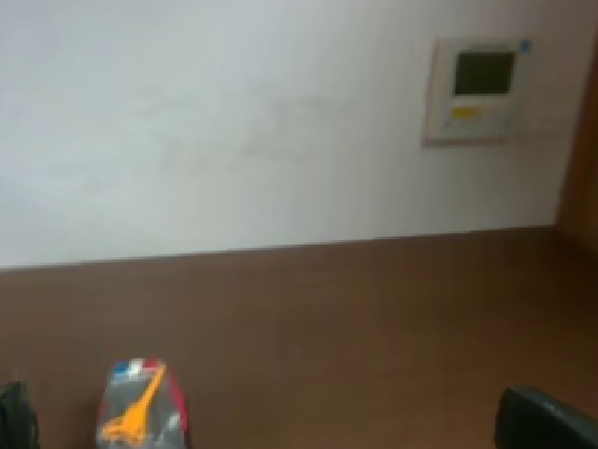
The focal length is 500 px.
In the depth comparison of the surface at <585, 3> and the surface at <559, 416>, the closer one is the surface at <559, 416>.
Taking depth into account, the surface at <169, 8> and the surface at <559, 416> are 54 cm apart.
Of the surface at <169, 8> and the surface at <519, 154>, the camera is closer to the surface at <169, 8>.
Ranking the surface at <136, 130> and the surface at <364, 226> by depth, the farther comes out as the surface at <364, 226>.
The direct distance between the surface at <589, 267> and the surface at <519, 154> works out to 17 cm.
